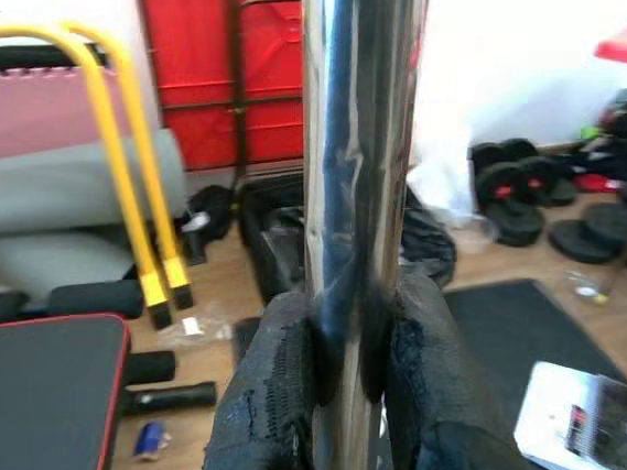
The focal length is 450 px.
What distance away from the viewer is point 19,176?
99.8 cm

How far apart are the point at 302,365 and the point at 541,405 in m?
1.063

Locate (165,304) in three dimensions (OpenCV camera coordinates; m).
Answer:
(-0.378, 0.178, 1.154)

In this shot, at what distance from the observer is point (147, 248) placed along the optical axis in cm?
118.9

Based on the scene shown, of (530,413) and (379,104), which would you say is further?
(530,413)

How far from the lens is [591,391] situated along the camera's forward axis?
0.960 metres

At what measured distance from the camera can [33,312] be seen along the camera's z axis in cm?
58.6

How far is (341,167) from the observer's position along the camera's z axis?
0.067 metres

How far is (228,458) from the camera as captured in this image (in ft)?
0.190

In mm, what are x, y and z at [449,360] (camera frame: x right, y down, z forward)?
(22, 20, 70)

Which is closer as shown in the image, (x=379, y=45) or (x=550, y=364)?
(x=379, y=45)

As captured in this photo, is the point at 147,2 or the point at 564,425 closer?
the point at 564,425

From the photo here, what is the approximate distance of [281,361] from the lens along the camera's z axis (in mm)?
74

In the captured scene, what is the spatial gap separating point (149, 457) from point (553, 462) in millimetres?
789

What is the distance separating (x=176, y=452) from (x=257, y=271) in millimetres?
446

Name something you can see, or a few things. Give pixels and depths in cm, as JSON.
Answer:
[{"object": "broom pole", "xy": [349, 183], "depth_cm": 6.8}]

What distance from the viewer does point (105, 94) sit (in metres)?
0.923

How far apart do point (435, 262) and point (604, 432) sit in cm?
47.8
